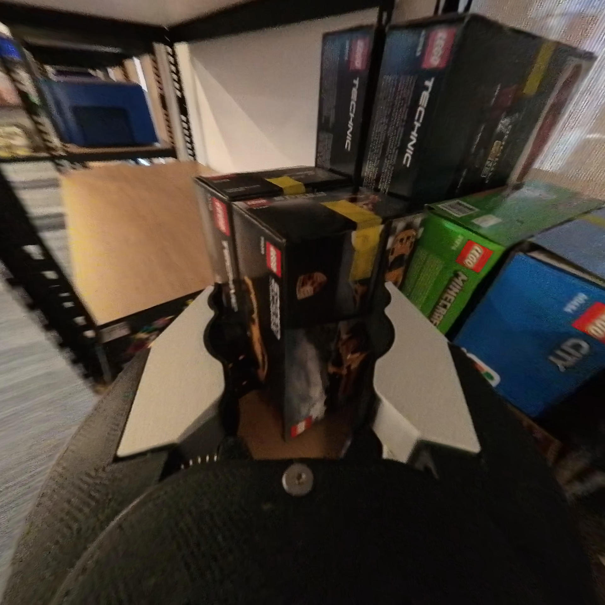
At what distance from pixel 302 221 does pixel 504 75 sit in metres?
0.207

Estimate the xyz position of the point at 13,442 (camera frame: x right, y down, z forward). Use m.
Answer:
(-1.010, 0.488, 0.886)

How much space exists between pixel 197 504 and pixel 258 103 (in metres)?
1.062

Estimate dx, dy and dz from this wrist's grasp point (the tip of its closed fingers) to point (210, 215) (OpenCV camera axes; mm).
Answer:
(-90, -74, 101)

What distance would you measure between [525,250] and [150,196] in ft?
3.652

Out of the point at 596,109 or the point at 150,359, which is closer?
the point at 150,359

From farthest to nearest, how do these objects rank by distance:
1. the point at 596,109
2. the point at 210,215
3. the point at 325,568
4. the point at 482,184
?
the point at 596,109 > the point at 482,184 > the point at 210,215 > the point at 325,568

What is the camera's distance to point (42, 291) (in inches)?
10.74

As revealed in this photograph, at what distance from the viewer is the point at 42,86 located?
135.3cm

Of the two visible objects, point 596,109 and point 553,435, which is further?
point 596,109

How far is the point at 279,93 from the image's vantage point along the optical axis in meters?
0.743

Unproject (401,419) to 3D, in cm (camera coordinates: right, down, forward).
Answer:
(2.5, 3.0, 6.5)

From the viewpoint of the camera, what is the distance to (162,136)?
1.767 meters

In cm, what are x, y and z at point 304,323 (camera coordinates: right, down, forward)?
(0.2, 1.7, 20.2)

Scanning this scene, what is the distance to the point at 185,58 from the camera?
1.146 metres

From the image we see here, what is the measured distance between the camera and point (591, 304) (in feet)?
0.479

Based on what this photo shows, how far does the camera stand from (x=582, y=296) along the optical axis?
148 millimetres

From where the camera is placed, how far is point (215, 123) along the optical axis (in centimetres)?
115.4

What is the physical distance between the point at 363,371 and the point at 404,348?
9.67 inches

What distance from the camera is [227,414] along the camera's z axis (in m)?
0.073

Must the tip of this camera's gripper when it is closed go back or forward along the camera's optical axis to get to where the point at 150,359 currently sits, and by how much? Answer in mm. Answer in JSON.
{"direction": "back", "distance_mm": 70}

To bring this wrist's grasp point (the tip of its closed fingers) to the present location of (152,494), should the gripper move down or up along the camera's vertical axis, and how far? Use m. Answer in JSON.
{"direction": "down", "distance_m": 0.050}

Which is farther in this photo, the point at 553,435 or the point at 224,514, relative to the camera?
the point at 553,435

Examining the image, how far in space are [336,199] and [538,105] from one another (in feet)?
0.776

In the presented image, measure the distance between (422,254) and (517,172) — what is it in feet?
0.692

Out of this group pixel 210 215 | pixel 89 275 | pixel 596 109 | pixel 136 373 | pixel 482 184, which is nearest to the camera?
pixel 136 373

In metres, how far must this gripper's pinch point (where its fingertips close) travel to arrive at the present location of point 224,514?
0.120
